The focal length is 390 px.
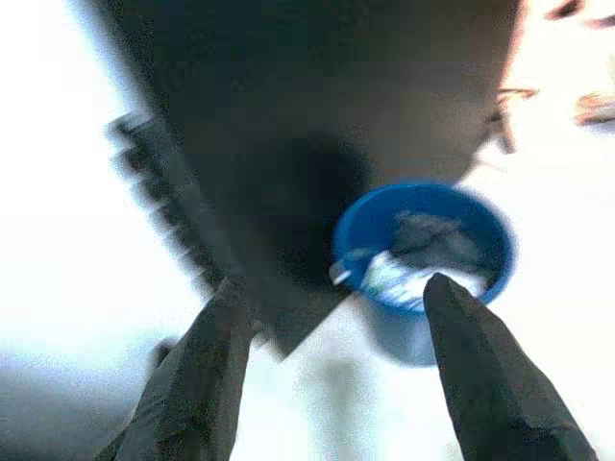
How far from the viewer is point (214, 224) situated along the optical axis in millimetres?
477

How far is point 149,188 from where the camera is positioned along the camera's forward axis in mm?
466

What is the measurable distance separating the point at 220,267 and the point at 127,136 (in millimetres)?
209

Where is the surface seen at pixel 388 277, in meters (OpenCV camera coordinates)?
(0.144, 0.089, 0.718)

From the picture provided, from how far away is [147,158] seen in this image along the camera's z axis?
43.0 centimetres

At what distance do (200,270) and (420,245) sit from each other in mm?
377

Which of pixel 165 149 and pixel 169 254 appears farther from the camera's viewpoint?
pixel 169 254

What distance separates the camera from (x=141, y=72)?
33.3cm

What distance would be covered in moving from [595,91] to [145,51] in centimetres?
127.8

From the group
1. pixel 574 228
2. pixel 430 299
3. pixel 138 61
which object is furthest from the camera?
pixel 574 228

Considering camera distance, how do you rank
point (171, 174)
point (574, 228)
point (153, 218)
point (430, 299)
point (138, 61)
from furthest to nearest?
1. point (574, 228)
2. point (153, 218)
3. point (171, 174)
4. point (138, 61)
5. point (430, 299)

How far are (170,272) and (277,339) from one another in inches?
10.25

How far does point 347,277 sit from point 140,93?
39.2cm

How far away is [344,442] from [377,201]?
0.449 m

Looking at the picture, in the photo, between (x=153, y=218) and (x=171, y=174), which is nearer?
(x=171, y=174)

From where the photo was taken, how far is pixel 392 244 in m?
0.777

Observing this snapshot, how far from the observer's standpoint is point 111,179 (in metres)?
0.460

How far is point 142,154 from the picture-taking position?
42.9cm

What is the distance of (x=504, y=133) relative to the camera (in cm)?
112.9

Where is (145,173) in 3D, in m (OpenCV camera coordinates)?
(-0.191, -0.064, 0.449)

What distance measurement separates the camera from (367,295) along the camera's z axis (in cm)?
59.3

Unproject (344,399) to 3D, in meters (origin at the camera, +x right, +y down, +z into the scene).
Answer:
(0.066, 0.330, 0.751)

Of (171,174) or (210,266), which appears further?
(210,266)
